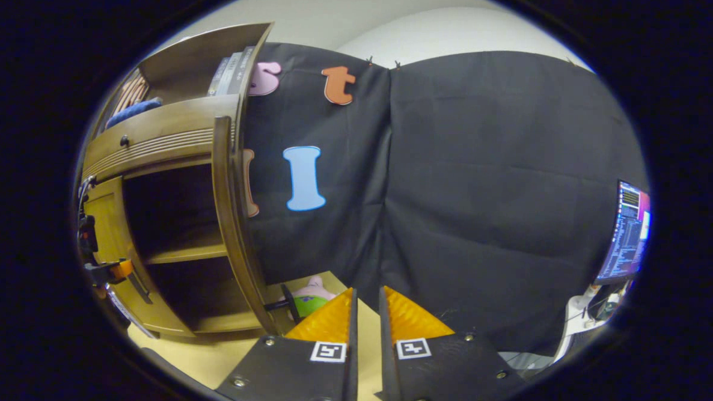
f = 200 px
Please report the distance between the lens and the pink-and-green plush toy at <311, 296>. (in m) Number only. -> 0.555
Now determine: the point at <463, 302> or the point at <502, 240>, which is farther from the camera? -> point at <463, 302>
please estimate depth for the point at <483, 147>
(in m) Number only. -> 0.572
